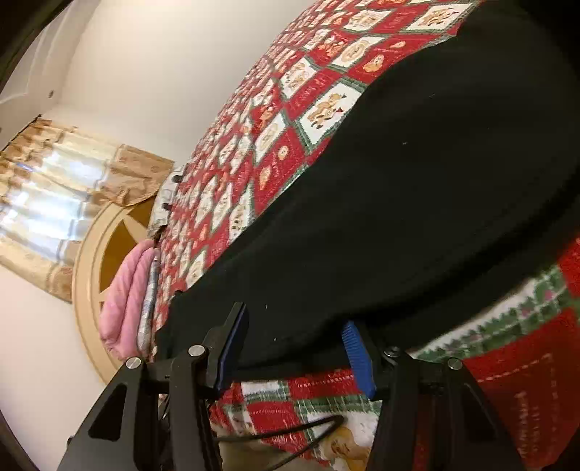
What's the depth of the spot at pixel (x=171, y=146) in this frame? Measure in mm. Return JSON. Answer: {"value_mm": 1966}
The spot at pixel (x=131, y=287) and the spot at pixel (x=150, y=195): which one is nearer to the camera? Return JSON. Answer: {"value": "spot at pixel (x=131, y=287)"}
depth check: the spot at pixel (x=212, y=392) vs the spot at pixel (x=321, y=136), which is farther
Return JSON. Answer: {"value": "spot at pixel (x=321, y=136)"}
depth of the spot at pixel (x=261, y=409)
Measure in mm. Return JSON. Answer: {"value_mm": 178}
